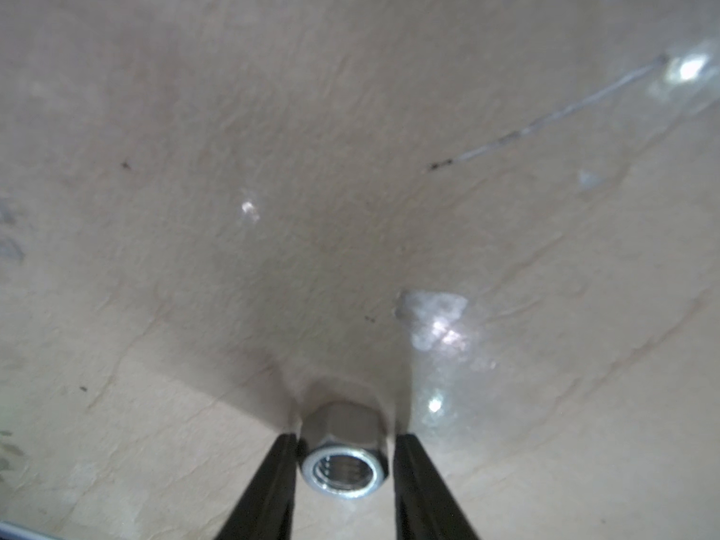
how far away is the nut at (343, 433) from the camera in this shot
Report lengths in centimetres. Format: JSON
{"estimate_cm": 8.2}
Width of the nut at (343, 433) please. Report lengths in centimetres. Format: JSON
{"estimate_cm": 2.2}
